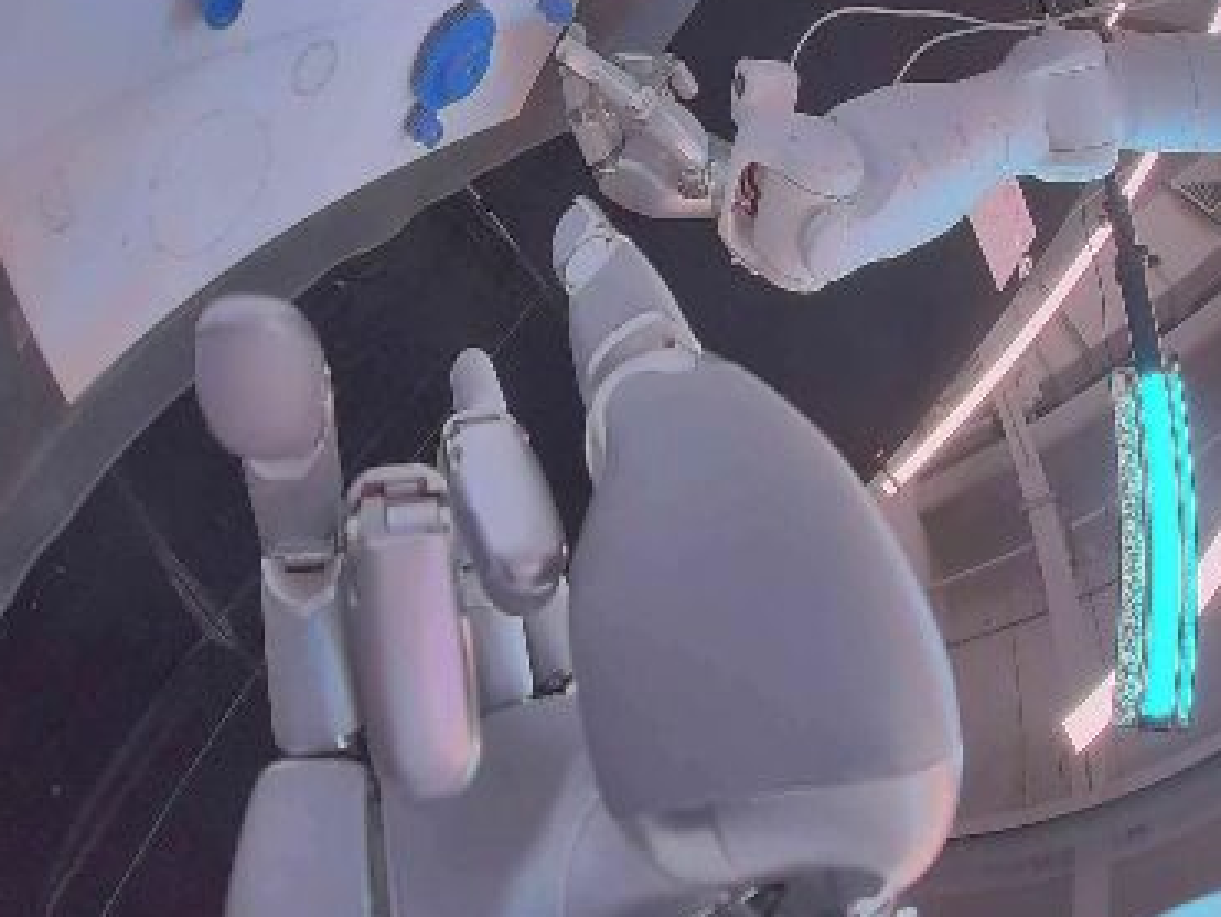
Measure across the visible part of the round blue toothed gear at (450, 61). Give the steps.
Physical size ≈ 5.9 cm
Edge pixels: (422, 104), (485, 11)
Size in the image = √((485 − 422)² + (104 − 11)²) = 112 px
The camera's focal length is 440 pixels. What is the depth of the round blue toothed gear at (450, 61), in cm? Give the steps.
Depth = focal length × physical size ÷ size in the image = 440 × 5.9 ÷ 112 = 23.2 cm
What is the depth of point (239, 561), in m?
0.517
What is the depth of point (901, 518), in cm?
222.8
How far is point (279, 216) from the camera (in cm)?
19.4
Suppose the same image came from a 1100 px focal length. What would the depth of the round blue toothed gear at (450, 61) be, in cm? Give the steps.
Depth = focal length × physical size ÷ size in the image = 1100 × 5.9 ÷ 112 = 57.9 cm
